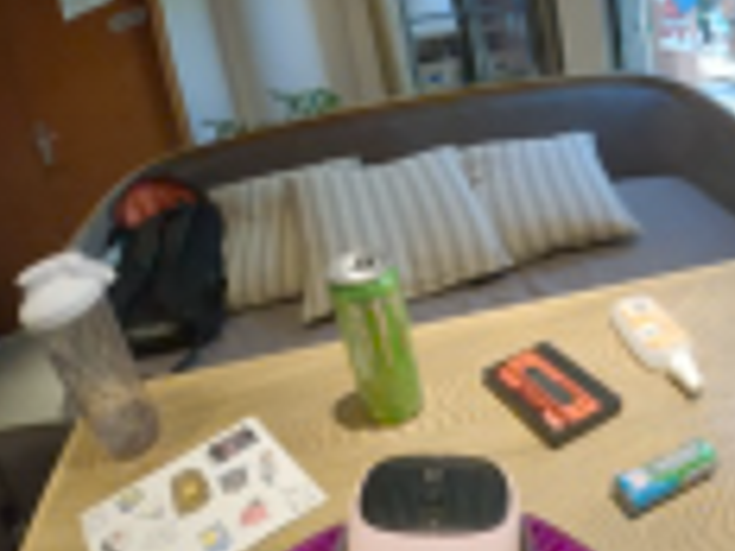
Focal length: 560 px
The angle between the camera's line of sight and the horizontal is 25°.
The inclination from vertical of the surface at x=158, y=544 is 90°.
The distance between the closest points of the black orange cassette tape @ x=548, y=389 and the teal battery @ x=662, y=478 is 3in.
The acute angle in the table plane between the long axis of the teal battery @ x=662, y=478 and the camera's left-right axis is 12°.
